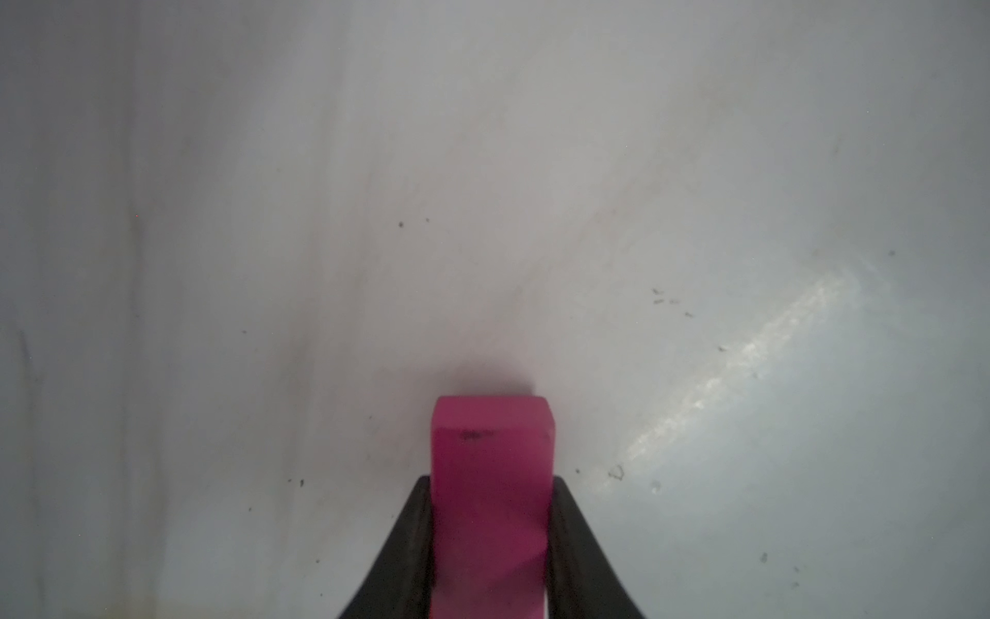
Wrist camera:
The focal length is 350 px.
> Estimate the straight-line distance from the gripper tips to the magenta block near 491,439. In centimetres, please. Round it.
3
